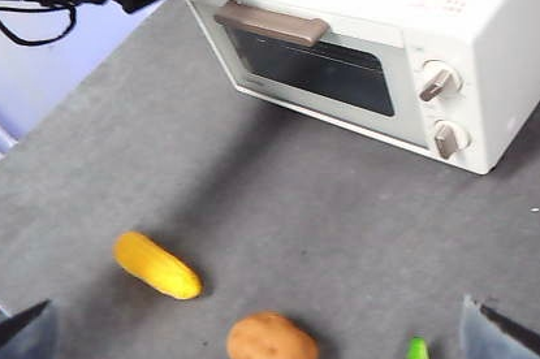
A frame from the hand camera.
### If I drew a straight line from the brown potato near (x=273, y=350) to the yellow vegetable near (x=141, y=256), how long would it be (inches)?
8.6 in

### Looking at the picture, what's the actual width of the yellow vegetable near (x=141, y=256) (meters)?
0.040 m

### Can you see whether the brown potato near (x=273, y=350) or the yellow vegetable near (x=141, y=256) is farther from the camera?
The yellow vegetable

